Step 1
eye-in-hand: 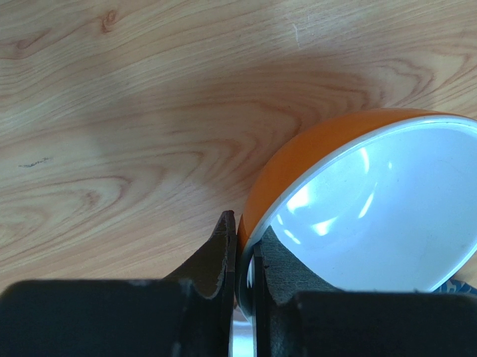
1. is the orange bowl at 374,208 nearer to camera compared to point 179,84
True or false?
false
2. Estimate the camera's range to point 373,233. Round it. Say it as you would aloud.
seven inches
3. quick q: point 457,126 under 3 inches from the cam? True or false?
false
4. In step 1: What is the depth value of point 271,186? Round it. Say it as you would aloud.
four inches
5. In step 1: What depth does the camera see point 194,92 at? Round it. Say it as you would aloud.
five inches
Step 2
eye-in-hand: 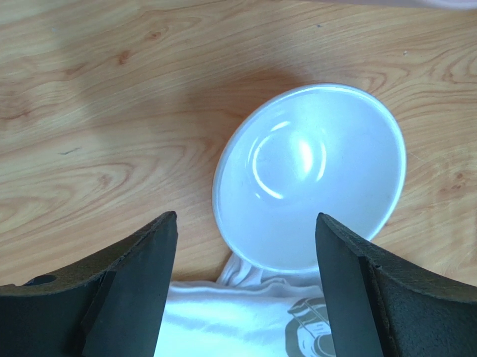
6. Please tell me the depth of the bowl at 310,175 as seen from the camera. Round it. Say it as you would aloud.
nine inches
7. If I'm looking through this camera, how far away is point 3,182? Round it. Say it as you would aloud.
eight inches
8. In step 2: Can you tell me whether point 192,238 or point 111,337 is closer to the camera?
point 111,337
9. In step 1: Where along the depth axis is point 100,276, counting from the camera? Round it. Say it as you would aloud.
seven inches
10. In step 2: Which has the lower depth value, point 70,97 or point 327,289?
point 327,289
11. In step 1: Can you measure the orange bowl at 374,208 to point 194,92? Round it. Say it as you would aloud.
four inches
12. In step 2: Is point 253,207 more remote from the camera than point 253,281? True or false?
false
